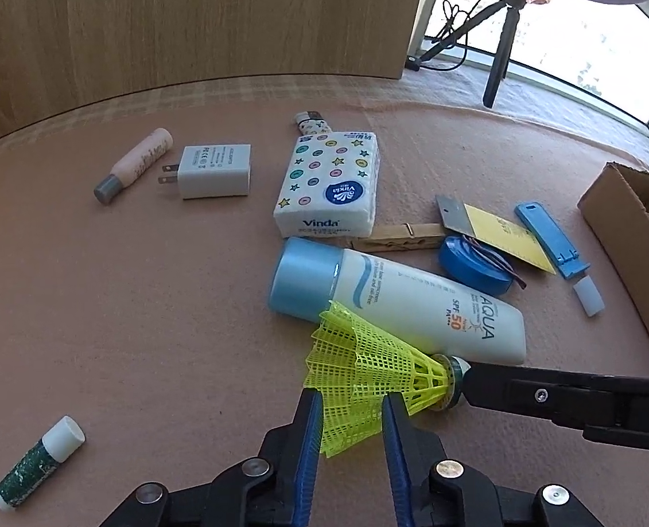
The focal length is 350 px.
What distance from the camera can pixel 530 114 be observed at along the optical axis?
0.427 metres

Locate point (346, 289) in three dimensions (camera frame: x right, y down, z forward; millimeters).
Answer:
(10, 12, 163)

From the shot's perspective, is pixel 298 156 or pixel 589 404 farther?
pixel 298 156

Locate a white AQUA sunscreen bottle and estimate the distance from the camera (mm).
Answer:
[408,305], 163 mm

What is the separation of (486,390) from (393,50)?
0.389m

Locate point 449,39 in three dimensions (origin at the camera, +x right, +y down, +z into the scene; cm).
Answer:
(16.6, -32.7, 40.9)

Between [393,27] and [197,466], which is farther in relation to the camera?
[393,27]

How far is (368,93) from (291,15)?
0.407 ft

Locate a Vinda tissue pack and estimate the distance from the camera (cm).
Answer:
[329,187], 19.5 cm

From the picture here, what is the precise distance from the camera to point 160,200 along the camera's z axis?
0.725 feet

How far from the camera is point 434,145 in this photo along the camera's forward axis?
303 mm

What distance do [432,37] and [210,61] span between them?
1.007 ft

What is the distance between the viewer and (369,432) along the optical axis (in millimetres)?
126

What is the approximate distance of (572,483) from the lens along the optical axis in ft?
0.451

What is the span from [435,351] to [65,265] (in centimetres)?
22.6

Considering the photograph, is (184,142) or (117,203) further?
(184,142)

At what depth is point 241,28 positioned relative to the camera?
1.000ft

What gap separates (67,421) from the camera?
12.1 centimetres

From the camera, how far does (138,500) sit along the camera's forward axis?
0.057 meters

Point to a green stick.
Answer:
(37, 461)

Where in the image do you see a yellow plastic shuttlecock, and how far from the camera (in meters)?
(368, 374), 0.126 meters
